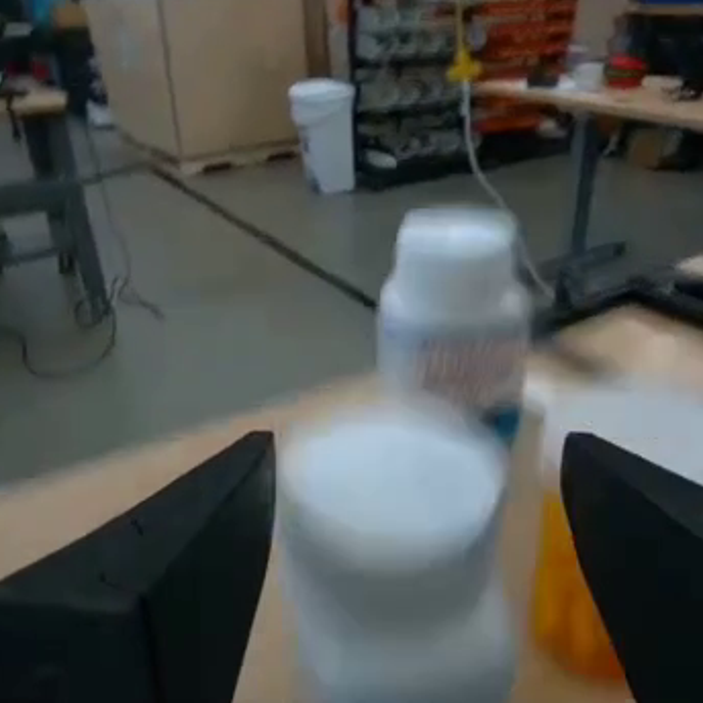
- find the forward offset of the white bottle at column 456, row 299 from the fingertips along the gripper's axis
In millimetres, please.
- about 110 millimetres
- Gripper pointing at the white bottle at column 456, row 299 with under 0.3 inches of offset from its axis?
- no
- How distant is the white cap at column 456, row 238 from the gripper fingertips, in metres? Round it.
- about 0.12 metres
